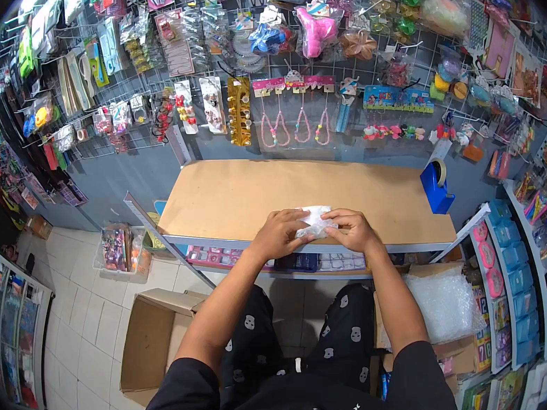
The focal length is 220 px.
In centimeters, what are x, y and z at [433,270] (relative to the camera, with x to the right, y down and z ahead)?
(56.8, 23.0, 58.0)

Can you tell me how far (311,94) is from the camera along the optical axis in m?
0.524

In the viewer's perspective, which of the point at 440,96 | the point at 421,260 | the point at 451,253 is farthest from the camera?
the point at 451,253

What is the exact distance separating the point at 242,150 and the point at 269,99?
0.221 m

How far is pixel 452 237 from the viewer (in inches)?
18.31

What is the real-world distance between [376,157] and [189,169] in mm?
641

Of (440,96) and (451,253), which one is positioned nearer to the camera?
(440,96)

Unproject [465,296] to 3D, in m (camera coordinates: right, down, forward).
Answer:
(0.695, 0.326, 0.487)

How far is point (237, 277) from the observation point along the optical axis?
0.402 metres

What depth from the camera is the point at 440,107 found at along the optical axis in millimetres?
459

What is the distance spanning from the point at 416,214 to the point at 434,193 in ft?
0.322

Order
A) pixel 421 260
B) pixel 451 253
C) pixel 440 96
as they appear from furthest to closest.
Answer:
pixel 451 253, pixel 421 260, pixel 440 96

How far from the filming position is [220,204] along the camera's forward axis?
1.901 feet

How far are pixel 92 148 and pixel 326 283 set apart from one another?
139.1 centimetres

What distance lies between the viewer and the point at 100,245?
3.914 feet

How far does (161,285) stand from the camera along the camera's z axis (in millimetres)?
1155

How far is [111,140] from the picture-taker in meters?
0.651

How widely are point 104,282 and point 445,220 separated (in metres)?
1.966

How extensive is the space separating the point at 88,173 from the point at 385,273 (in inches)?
55.87

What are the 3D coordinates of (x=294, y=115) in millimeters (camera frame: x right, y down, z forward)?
(61, -265, 594)

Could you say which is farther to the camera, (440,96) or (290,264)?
(290,264)

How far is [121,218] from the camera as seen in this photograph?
121.8cm
